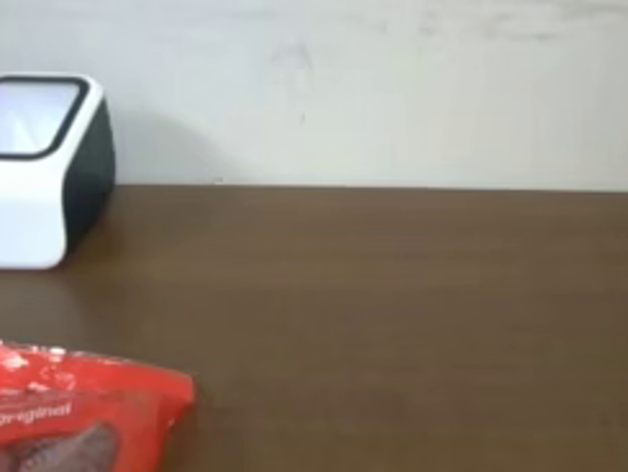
Prompt: Report the depth value at point column 247, row 452. (in m) Answer in JSON.
Response: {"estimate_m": 0.372}

Prompt: How far off is point column 349, row 206 from whoever took this picture? (in m) Answer in JSON.
Response: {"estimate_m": 0.611}

Prompt: Let me know the depth of point column 249, row 209. (in m) Answer in JSON.
Response: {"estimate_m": 0.613}

Prompt: How far is it from point column 372, row 152 over to point column 247, row 452? (in m) Answer in JSON.
Response: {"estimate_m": 0.311}

